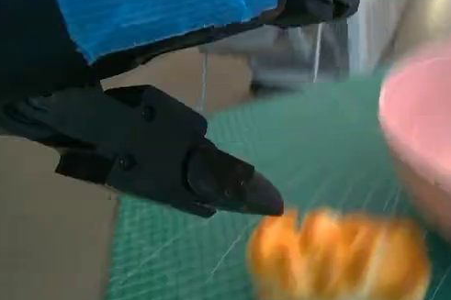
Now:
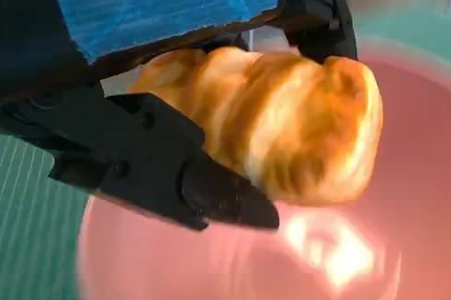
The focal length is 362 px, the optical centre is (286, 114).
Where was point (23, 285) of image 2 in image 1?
hidden
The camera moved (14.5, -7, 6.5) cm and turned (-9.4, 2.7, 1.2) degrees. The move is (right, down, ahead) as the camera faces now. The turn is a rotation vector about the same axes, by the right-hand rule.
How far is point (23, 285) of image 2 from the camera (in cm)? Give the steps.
In image 1: hidden, so can't triangulate
Depth by eye ≈ 23.6 cm
